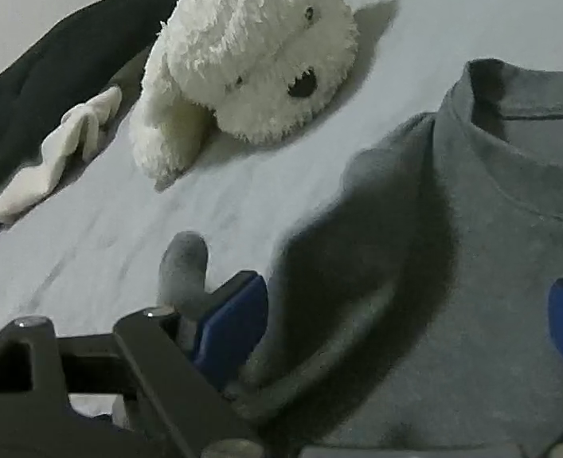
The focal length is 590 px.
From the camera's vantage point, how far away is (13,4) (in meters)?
1.611

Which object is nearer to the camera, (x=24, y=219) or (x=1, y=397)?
(x=1, y=397)

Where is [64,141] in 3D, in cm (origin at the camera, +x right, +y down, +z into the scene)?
(-27.9, -10.0, 70.2)

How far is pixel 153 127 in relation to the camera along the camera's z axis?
1.433ft

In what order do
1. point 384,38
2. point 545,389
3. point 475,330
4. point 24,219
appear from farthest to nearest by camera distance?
point 24,219 → point 384,38 → point 475,330 → point 545,389

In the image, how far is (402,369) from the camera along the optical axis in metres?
0.176

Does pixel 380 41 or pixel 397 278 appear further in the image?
pixel 380 41

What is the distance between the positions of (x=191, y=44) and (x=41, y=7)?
1.597 metres

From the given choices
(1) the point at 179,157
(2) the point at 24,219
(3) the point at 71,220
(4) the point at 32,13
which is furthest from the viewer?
(4) the point at 32,13

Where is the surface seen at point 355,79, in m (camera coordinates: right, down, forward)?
(0.047, -0.096, 0.366)

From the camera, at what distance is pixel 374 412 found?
0.540ft

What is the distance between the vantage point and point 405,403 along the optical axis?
160mm

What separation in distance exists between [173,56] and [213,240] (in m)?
0.125

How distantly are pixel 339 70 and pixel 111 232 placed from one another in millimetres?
238

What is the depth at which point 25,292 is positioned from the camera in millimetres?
537

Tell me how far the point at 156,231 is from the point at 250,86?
0.406 ft

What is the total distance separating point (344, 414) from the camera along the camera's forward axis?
0.554ft

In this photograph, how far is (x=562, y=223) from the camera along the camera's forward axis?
0.559 feet

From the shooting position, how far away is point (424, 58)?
0.322 metres

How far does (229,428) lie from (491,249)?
14.3 cm

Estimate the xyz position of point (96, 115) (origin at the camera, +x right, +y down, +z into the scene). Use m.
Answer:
(-0.239, -0.135, 0.712)

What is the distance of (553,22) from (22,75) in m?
0.739

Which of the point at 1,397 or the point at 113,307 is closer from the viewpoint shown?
the point at 1,397
